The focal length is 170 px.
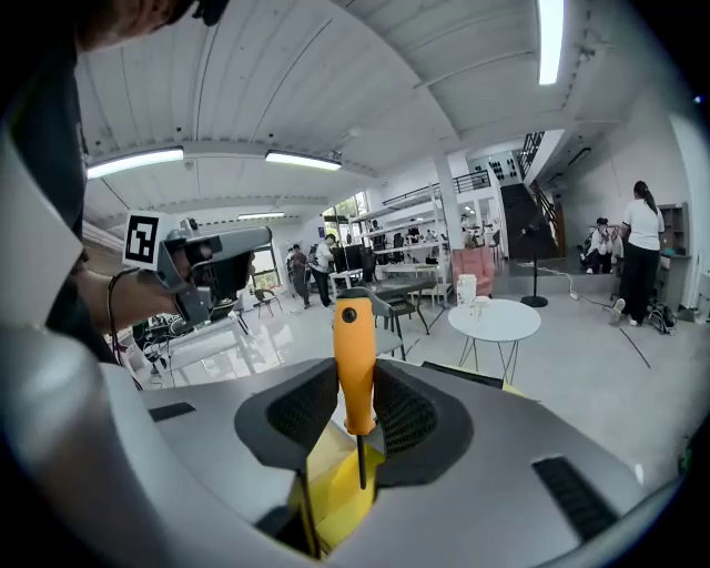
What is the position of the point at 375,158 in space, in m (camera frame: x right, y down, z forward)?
(0.388, -2.446, 2.952)

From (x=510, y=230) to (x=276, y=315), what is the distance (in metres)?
6.32

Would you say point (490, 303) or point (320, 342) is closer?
point (490, 303)

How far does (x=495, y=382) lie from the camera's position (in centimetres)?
27.0

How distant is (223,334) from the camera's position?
1.44 metres

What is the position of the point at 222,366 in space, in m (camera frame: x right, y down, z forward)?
(-2.032, 1.321, 2.005)

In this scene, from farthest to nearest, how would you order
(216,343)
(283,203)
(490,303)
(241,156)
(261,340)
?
(283,203) → (261,340) → (241,156) → (216,343) → (490,303)

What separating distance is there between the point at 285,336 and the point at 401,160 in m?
4.09

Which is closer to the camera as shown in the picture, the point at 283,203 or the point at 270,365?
the point at 270,365

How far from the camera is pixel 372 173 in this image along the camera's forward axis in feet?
11.19

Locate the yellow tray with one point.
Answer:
(334,488)

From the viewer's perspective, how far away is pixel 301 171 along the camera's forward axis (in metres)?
2.98

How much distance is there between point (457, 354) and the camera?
57.18 inches

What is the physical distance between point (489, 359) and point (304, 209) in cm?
550.7

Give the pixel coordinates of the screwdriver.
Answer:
[355,365]

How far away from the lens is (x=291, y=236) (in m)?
5.26

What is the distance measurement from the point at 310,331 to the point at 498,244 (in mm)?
4888

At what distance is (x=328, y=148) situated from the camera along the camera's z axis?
2389mm

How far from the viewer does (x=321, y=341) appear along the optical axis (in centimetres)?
246.9
